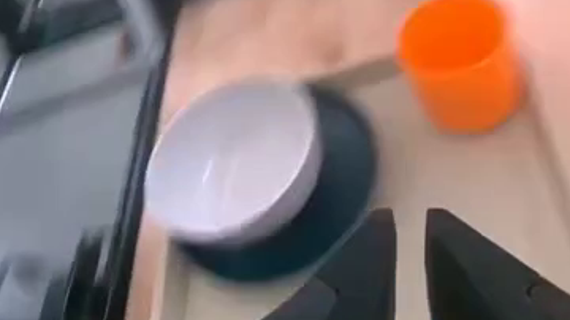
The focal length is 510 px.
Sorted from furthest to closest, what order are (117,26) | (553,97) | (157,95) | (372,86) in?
(117,26)
(157,95)
(372,86)
(553,97)

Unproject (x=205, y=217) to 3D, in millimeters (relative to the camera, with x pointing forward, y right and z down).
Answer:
(437, -63, 47)

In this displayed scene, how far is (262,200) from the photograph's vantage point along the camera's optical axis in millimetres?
440

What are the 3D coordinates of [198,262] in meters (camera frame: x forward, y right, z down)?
(0.448, -0.069, 0.084)

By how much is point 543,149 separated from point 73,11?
0.71 meters

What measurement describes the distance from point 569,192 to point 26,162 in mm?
2095

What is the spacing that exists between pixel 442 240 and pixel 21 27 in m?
0.84

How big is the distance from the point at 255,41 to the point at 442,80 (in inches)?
11.93

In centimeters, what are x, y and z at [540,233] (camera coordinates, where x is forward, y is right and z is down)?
(34.9, 18.4, 5.4)

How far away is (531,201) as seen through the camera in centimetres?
36.3

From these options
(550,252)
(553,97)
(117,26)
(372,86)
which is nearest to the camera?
(550,252)

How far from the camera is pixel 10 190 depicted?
6.695ft

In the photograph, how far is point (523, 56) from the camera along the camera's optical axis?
0.42 meters

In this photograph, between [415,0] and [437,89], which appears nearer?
[437,89]

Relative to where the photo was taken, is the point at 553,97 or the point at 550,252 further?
the point at 553,97

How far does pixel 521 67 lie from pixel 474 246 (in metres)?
0.39

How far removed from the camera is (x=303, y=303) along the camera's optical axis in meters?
0.07

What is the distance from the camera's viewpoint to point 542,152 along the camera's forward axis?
1.235 feet

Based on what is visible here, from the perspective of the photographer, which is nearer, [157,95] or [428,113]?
[428,113]

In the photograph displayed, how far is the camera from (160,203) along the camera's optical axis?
43.0cm

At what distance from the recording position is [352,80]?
500mm

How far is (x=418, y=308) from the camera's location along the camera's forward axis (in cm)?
36.6
